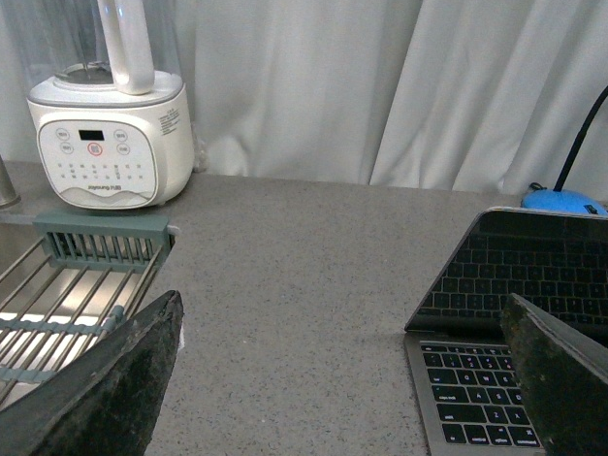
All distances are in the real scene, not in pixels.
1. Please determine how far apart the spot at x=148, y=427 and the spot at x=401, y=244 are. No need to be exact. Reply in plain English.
Roughly 532 millimeters.
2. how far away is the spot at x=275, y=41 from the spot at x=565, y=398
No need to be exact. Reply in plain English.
Looks like 645 millimeters.
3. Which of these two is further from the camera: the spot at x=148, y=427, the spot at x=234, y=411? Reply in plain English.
Looks like the spot at x=234, y=411.
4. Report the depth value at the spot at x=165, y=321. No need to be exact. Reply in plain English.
The camera is 86 millimeters from the spot at x=165, y=321.
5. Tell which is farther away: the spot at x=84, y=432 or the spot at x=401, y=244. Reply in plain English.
The spot at x=401, y=244 is the farther one.
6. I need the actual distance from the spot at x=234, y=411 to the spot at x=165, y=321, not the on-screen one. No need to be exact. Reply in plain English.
Looks like 291 millimeters.
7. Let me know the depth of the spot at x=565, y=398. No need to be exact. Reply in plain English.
It's roughly 76 millimeters from the lens.
